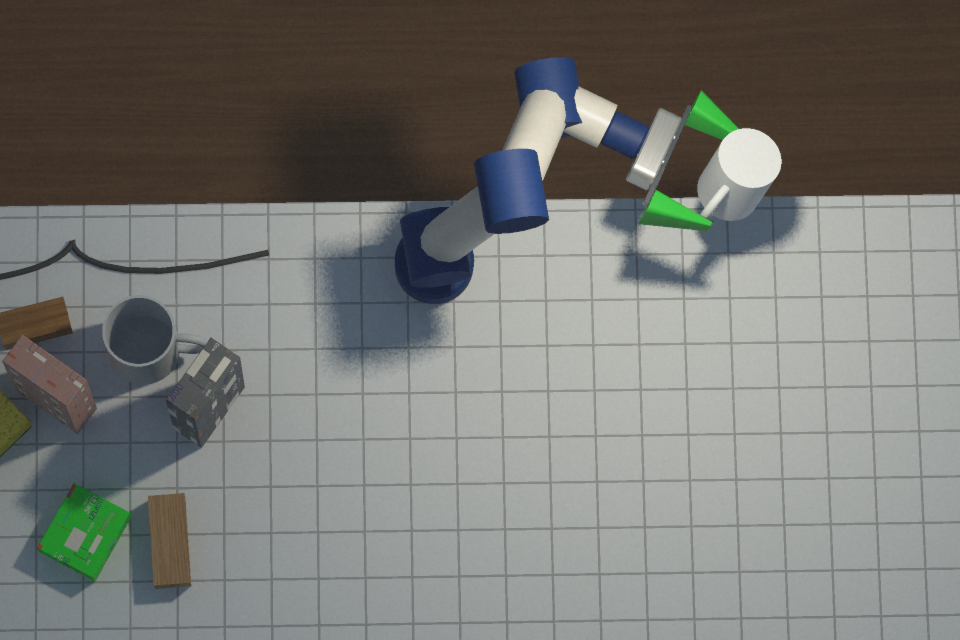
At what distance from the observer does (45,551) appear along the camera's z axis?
422.4cm

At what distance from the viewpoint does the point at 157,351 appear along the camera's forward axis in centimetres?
430.2

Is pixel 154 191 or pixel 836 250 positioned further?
pixel 154 191

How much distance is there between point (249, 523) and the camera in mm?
4268

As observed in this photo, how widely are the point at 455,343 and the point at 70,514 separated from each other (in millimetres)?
480

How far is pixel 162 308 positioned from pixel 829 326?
767 mm

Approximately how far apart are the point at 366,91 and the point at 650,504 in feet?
3.30

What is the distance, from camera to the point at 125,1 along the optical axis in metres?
5.09

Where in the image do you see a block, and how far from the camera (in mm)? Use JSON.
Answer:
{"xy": [35, 322], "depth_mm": 4278}

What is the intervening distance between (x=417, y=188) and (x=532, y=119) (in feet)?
3.14

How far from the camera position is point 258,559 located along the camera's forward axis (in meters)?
4.26

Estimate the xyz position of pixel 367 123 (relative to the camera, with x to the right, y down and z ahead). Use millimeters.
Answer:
(-151, -264, 5068)

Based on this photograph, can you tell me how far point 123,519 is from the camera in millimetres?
4235

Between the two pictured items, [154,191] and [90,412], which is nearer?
[90,412]

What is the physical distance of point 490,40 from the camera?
5098 mm

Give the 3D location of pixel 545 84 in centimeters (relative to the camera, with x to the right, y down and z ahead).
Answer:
(7.2, -25.9, 415.4)

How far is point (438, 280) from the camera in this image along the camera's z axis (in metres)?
4.24
